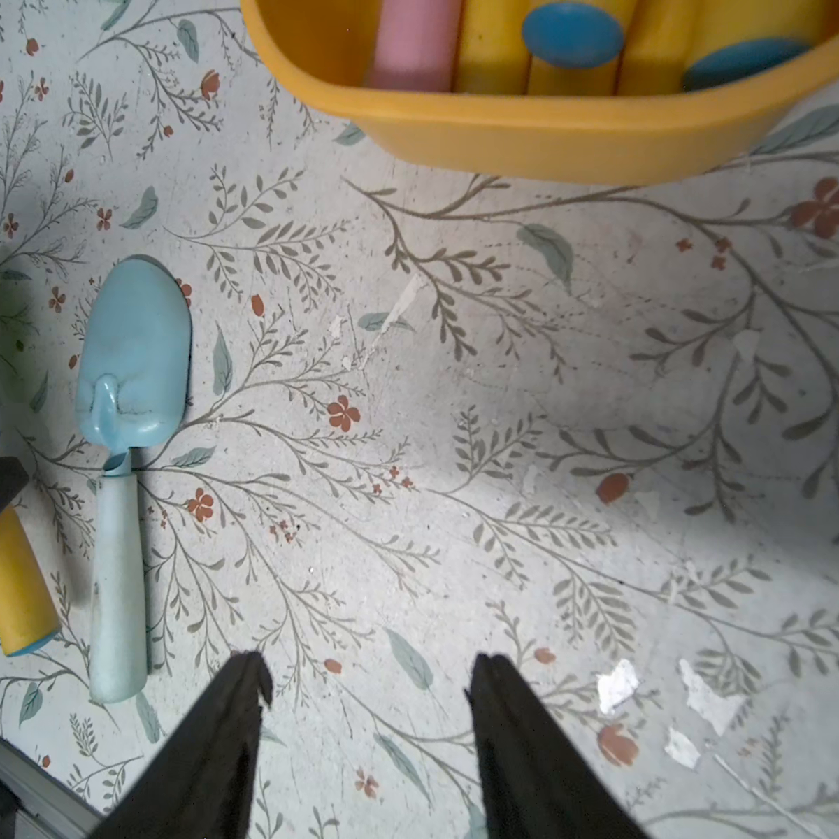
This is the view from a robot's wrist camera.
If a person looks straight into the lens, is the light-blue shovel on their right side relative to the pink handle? Yes
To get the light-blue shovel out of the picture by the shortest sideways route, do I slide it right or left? Left
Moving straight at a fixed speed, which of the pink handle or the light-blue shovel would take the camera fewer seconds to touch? The pink handle
